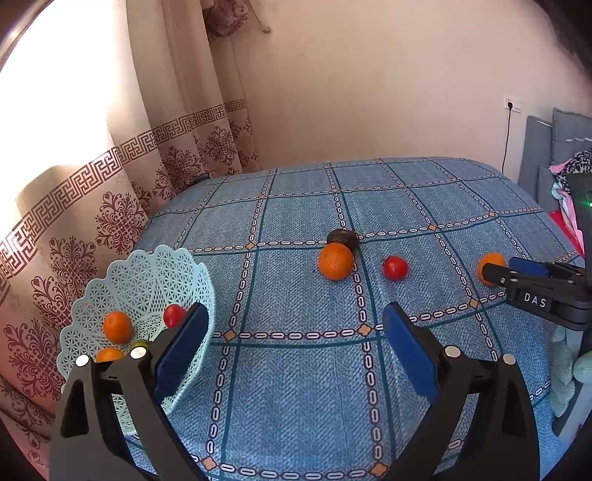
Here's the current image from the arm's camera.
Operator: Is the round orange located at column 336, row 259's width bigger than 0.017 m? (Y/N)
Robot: Y.
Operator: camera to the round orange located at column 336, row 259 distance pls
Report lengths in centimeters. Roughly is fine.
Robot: 22
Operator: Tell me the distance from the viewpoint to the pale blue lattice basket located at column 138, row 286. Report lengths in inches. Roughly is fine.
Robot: 9
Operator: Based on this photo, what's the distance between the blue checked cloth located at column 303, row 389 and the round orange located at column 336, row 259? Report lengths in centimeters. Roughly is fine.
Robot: 13
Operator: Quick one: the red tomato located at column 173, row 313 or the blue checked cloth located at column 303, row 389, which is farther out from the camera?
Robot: red tomato
